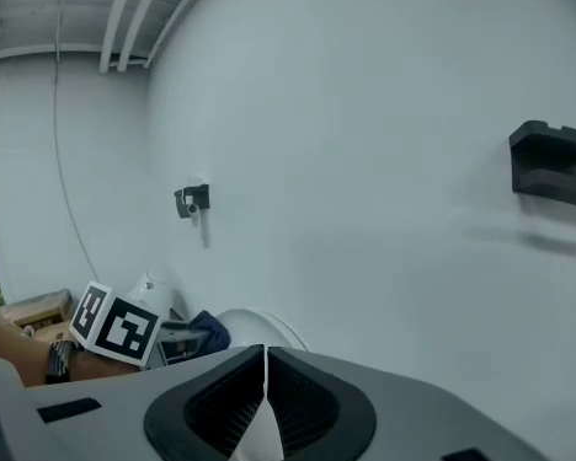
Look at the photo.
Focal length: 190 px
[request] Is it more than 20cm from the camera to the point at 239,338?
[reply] yes
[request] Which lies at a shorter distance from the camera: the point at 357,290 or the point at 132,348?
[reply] the point at 132,348
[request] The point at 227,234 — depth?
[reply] 73.2cm
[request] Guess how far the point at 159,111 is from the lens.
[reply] 110.9cm
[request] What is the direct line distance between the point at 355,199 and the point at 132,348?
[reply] 45.5cm
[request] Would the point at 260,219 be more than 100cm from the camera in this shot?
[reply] no
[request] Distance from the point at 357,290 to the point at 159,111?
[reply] 168.6cm
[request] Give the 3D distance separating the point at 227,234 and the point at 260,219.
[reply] 21.0cm
